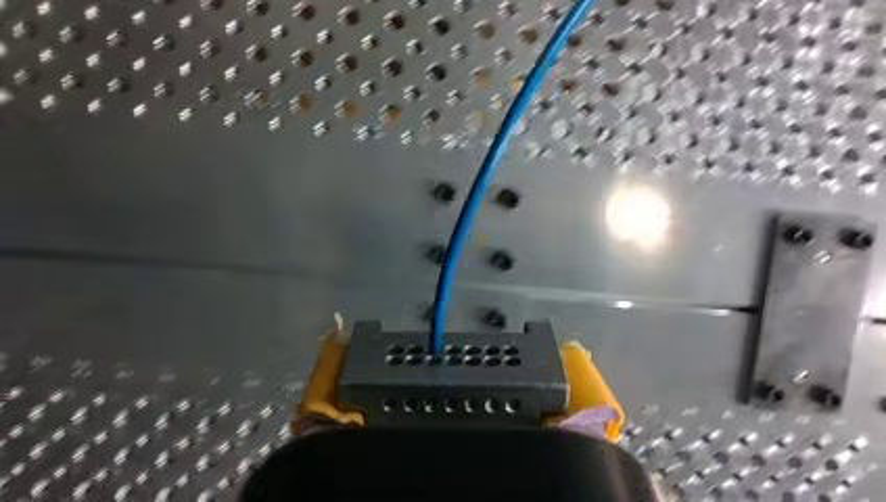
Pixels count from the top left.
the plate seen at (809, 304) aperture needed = 4.8 centimetres
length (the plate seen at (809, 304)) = 9.5 centimetres
